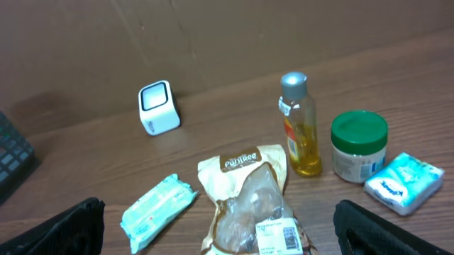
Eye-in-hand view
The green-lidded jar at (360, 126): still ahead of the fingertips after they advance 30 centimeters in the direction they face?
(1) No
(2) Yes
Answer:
1
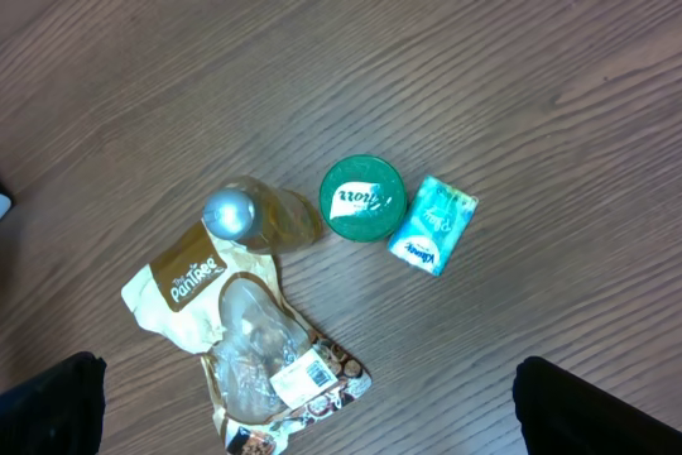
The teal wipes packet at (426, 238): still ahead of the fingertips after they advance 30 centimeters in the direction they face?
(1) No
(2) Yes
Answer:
1
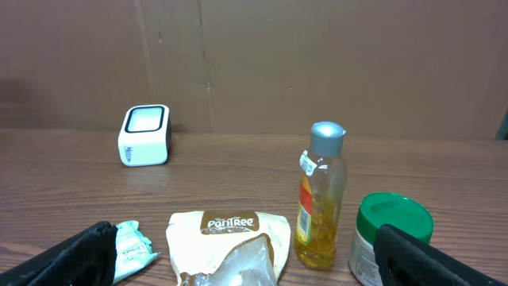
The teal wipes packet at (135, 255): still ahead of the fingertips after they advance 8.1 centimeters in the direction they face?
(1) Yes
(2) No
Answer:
1
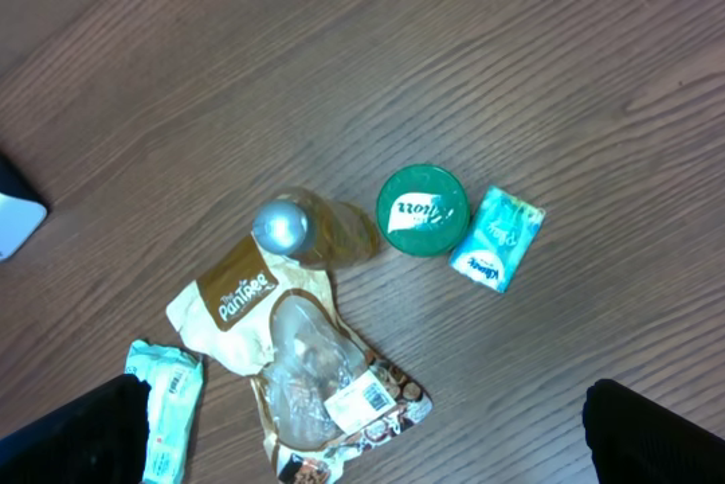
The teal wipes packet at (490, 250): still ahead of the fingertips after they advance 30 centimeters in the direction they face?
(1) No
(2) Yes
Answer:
1
